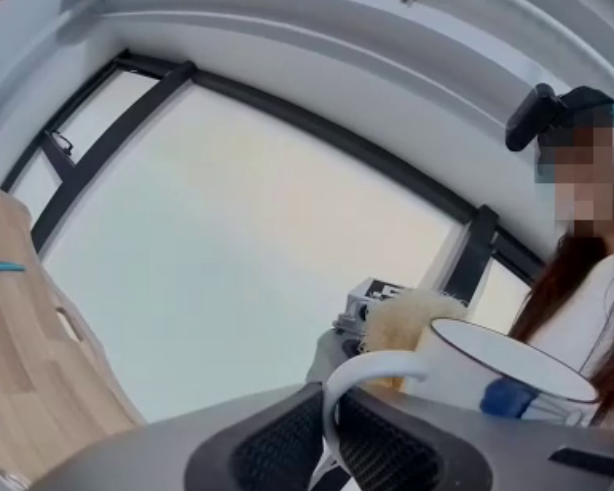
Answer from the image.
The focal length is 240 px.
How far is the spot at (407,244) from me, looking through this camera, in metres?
0.840 metres, roughly.

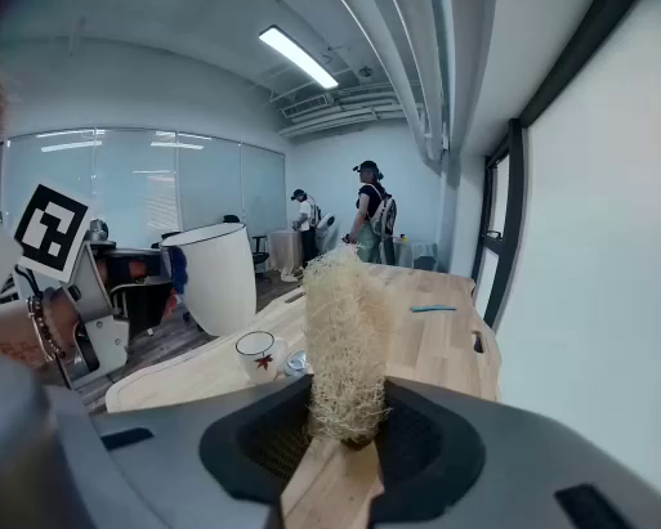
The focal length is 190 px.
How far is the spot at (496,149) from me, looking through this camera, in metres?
1.282 metres, roughly.

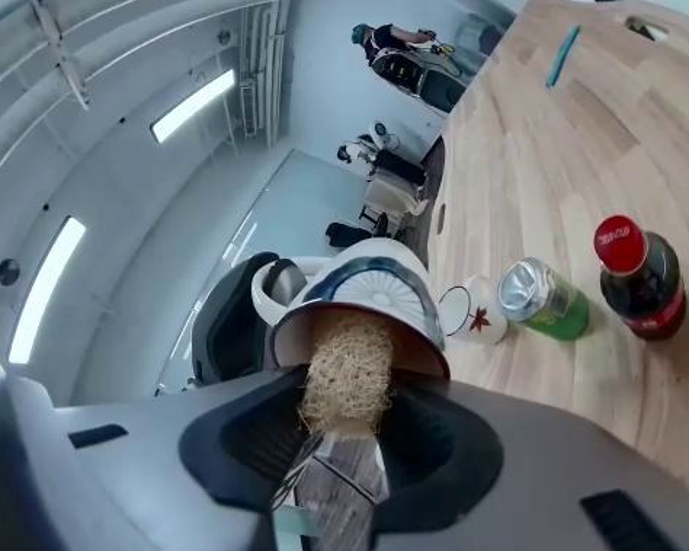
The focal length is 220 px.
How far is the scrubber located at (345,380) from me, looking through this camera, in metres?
0.087 metres, roughly.

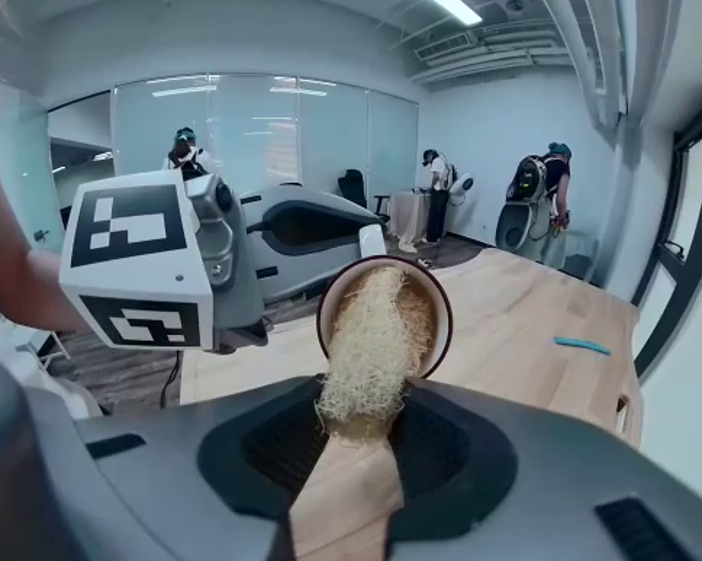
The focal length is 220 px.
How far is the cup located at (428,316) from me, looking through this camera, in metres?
0.128 metres, roughly.

